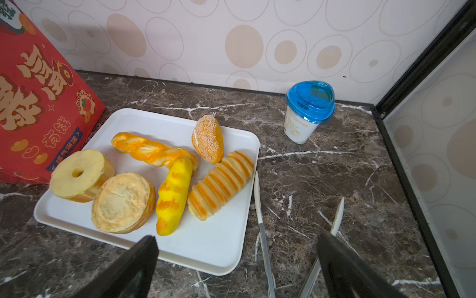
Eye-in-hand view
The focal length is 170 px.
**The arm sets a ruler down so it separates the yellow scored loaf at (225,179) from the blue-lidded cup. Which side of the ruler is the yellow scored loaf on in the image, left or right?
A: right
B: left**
B: left

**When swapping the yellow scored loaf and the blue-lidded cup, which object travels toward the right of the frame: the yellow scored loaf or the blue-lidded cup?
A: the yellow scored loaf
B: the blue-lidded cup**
A: the yellow scored loaf

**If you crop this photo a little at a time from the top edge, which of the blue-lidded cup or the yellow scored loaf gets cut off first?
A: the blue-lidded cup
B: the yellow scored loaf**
A: the blue-lidded cup

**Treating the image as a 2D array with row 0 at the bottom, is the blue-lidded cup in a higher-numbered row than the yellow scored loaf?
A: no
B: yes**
B: yes

